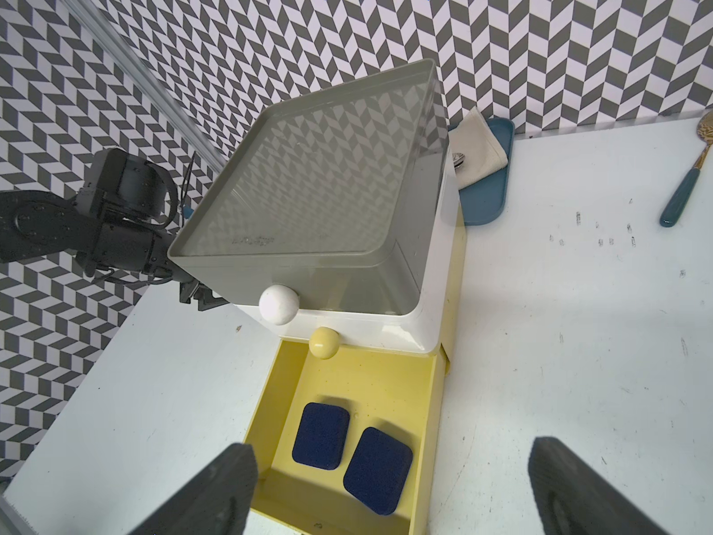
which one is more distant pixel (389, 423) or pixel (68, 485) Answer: pixel (68, 485)
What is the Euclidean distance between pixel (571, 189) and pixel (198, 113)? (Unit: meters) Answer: 0.754
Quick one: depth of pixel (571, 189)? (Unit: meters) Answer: 0.386
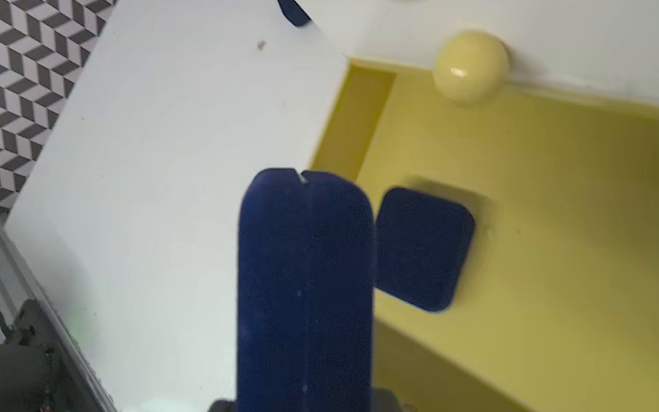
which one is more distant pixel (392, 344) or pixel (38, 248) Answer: pixel (38, 248)
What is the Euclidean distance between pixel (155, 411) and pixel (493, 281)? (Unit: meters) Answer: 0.267
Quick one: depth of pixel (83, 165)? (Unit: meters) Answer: 0.498
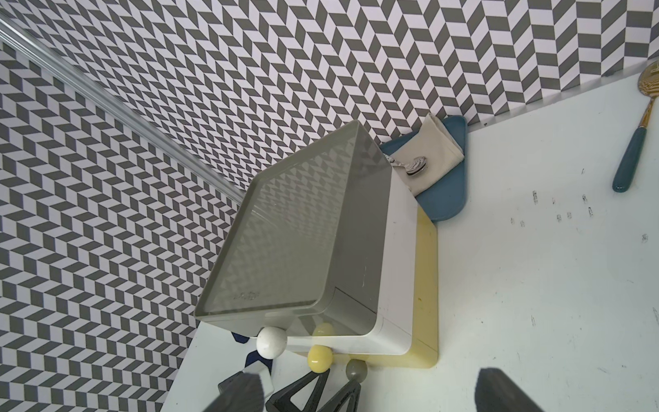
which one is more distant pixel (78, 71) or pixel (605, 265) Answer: pixel (78, 71)
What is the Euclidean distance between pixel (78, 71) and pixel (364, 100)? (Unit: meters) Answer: 0.644
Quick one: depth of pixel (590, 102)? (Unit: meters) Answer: 0.362
